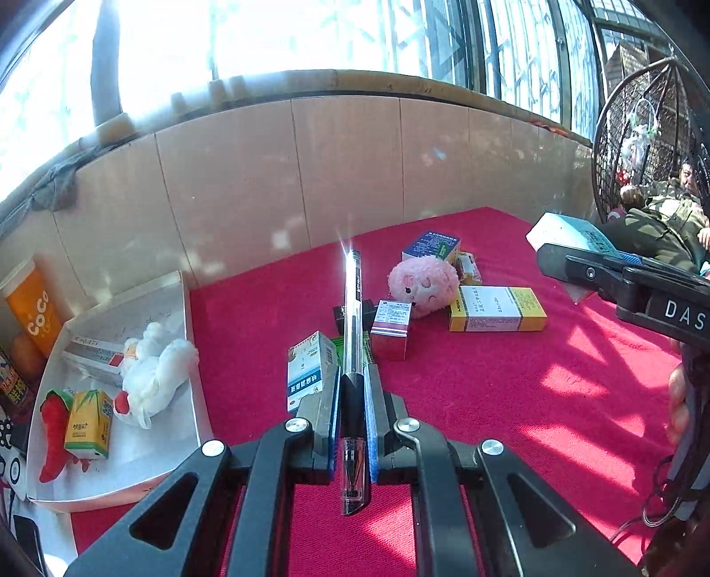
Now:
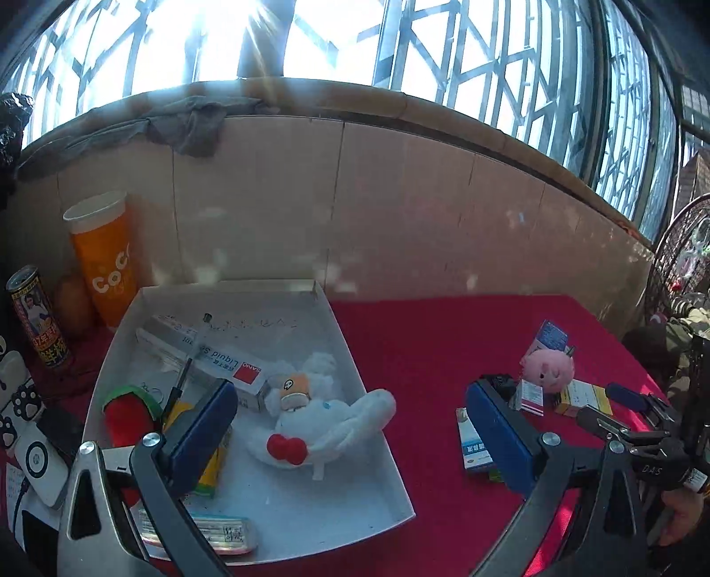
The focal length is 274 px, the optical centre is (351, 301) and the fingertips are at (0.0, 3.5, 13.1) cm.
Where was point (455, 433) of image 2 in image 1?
[286, 373]
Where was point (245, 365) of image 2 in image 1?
[117, 354]
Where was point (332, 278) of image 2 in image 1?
[195, 263]
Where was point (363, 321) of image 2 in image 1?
[232, 292]
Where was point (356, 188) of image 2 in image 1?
[184, 181]
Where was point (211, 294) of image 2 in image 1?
[110, 309]
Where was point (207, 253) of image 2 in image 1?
[97, 278]
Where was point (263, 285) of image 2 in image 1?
[142, 288]
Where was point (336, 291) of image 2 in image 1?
[206, 273]
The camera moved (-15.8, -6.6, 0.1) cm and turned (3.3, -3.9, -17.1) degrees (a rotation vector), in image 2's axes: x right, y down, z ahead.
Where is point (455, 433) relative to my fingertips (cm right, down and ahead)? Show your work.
Same point in image 1: (286, 373)
Lens distortion: too large to triangulate
Depth by eye ≈ 23.9 cm
Right of the camera ≈ 10.6 cm
Down from the camera ≈ 13.4 cm
Offset = (right, down, depth) − fingertips = (10.6, 13.4, 23.9) − (0.0, 3.5, 13.1) = (10.6, 9.9, 10.8) cm
Between the fingers? no
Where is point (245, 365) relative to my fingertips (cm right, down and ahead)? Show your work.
Same point in image 1: (117, 354)
Lens distortion: too large to triangulate
Depth by eye ≈ 23.7 cm
Right of the camera ≈ -9.8 cm
Down from the camera ≈ 6.0 cm
Offset = (right, down, depth) − fingertips = (-9.8, 6.0, 23.7) − (0.0, 3.5, 13.1) = (-9.8, 2.5, 10.6) cm
Between the fingers? no
